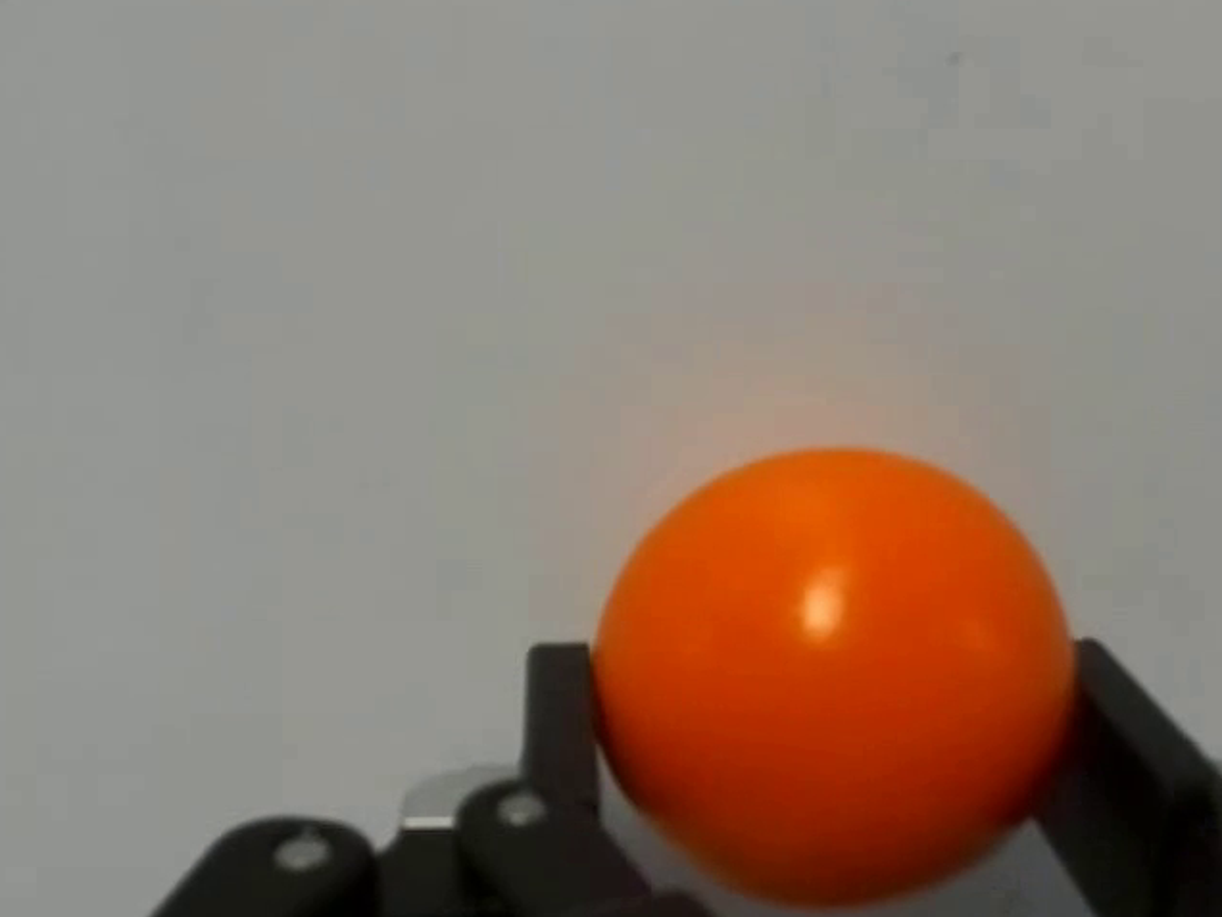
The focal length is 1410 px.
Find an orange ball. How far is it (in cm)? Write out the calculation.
Location: (836, 637)
Opposite edges: (594, 677), (1073, 677)
Size in the image = 1073 - 594 = 479 px
Physical size ~ 4.8 cm
Depth = focal length * physical size / size in the image = 1410 * 4.8 / 479 = 14.1 cm
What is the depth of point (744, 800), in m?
0.137
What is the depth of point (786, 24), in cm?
15.0
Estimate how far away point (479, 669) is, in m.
0.188
